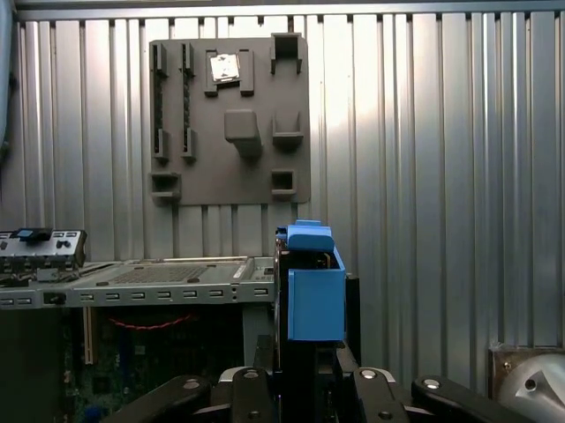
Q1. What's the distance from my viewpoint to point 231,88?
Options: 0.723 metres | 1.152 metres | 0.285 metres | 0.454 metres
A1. 0.454 metres

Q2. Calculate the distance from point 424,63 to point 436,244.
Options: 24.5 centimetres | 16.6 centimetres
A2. 24.5 centimetres

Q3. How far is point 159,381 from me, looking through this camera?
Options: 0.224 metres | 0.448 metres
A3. 0.448 metres

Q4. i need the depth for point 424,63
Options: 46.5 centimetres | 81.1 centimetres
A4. 46.5 centimetres

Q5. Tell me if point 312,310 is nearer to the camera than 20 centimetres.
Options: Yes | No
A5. Yes

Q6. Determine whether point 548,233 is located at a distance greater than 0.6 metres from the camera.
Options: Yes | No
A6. No

